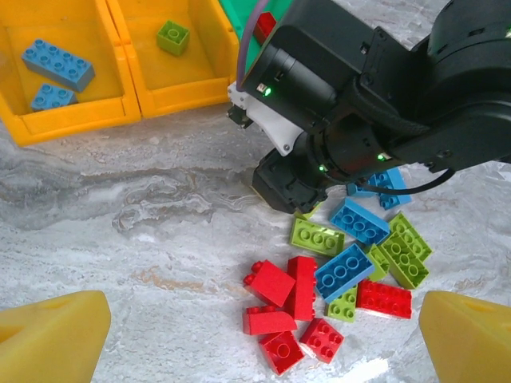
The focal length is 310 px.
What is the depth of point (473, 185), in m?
0.47
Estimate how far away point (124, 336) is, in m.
0.29
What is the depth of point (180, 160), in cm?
36.6
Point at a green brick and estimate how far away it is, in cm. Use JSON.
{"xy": [172, 36], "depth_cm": 39.7}
